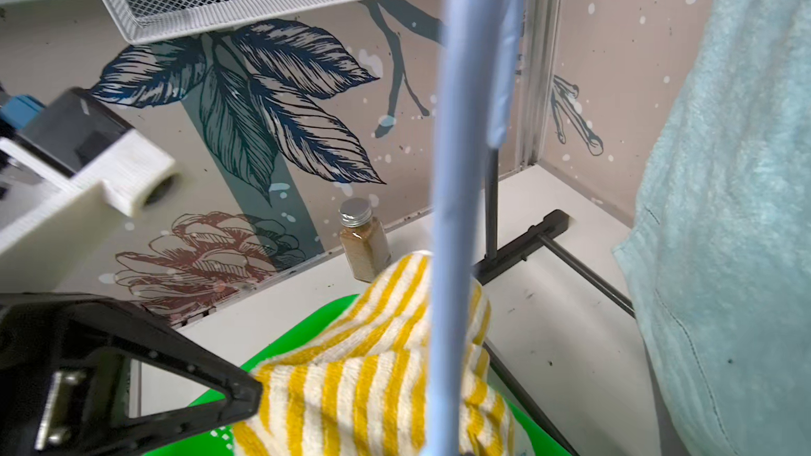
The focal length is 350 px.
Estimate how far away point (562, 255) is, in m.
0.532
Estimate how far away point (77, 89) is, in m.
0.147
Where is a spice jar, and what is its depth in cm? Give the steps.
Position in the image: (363, 237)
Edge pixels: (343, 246), (383, 231)
Apparent span = √((383 − 343)² + (246 − 231)²) = 43 px
True span ≈ 5.9 cm
Depth = focal length × true span ÷ apparent span = 350 × 5.9 ÷ 43 = 48.0 cm
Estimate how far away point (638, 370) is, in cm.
41.4
